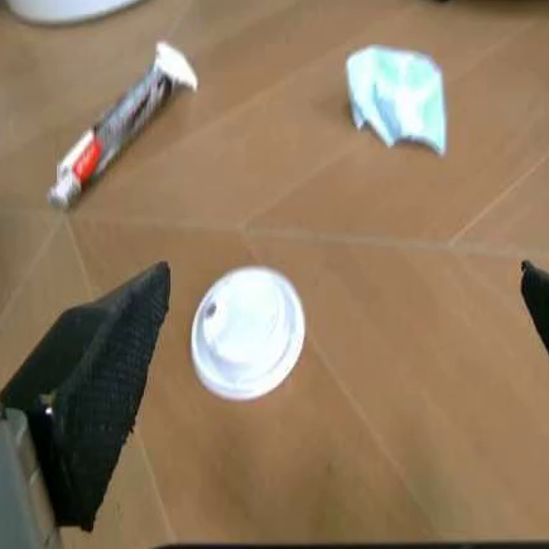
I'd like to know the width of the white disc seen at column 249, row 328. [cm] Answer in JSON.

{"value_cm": 9.5}

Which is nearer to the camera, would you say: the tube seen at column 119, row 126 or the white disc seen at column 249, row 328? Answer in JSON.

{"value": "white disc"}

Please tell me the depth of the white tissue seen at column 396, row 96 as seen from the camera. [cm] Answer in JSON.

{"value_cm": 44.2}

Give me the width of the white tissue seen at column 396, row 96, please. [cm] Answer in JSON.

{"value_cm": 10.9}

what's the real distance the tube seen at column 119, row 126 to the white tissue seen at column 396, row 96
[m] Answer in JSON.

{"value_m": 0.318}

